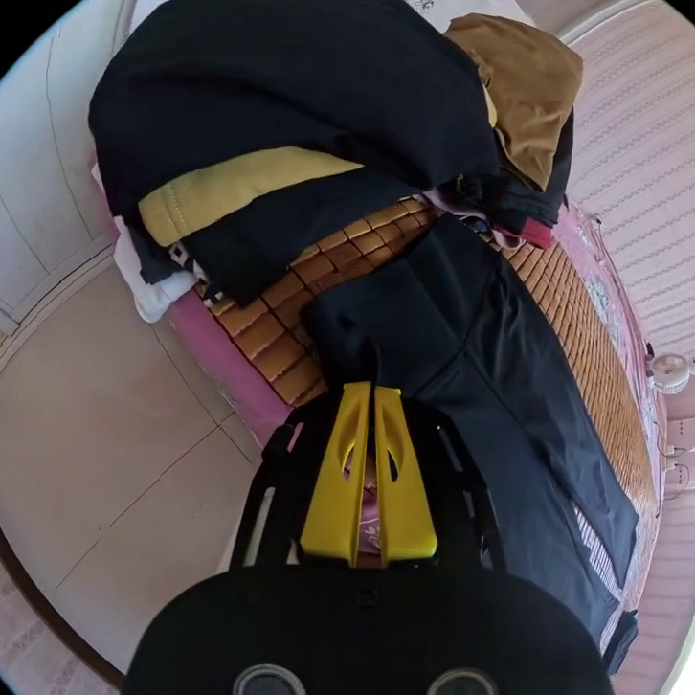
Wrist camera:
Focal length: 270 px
Of point <435, 207> and point <607, 323>, the more distant from the viewpoint is point <607, 323>.
The camera's distance to point <465, 429> is greater than its distance to point <220, 200> by 9.3 cm.
Seen from the camera, point <325, 226> lies at a depth of 19.1 cm.
In the depth comparison of point <234, 280> and point <330, 500>, the closer one is point <330, 500>.
distance from point <325, 226> to point <607, 323> is roughly 93.7 cm
Taking depth into account, point <220, 200> and point <435, 207> are 29.5 cm apart.
The segment joining point <465, 429> and point <234, 280> has a length of 23.1 cm.
